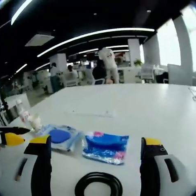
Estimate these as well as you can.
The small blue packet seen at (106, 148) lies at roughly 22.2 centimeters from the camera.
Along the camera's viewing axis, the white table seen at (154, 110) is 37.5 centimeters out.
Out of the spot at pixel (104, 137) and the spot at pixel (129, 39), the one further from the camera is the spot at pixel (129, 39).
